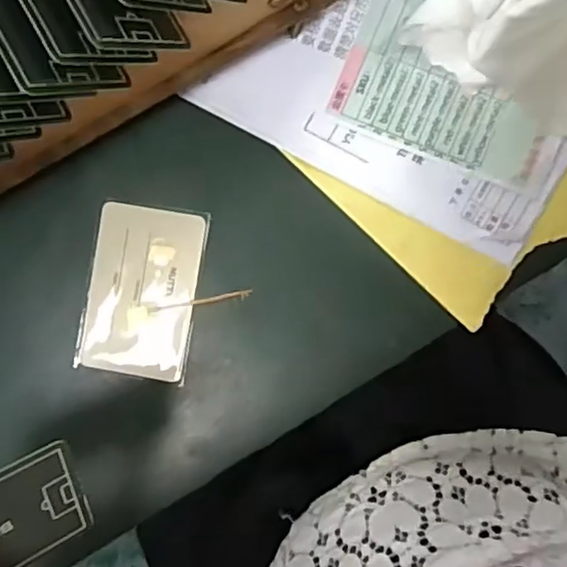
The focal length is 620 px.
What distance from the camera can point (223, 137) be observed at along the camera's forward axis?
310mm

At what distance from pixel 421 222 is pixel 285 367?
9.8 centimetres

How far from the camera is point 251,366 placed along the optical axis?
0.314 meters

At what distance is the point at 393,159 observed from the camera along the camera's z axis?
0.307 m

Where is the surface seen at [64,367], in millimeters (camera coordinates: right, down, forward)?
(-113, 43, 315)

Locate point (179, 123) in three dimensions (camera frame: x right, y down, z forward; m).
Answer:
(-0.053, -0.081, 0.310)

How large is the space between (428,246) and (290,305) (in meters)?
0.073

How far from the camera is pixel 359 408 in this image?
45.9cm

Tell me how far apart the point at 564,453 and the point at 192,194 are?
1.023 feet

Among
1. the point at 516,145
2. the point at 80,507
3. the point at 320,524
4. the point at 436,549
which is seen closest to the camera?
the point at 80,507

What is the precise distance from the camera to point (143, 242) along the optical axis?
0.314 metres

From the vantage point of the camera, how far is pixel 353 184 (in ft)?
1.007

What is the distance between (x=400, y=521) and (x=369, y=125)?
239 mm

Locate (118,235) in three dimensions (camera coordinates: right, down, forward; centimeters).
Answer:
(-8.4, -2.5, 31.3)

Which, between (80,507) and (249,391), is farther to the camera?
(249,391)

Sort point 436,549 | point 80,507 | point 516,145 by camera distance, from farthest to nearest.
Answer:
point 436,549 > point 516,145 > point 80,507

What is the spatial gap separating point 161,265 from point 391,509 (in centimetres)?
21.4

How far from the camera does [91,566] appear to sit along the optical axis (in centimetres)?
110.8

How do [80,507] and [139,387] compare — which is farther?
[139,387]

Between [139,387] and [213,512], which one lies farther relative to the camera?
[213,512]

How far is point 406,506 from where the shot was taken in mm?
393

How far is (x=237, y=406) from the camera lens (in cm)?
31.4

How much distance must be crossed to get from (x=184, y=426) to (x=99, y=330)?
66 millimetres
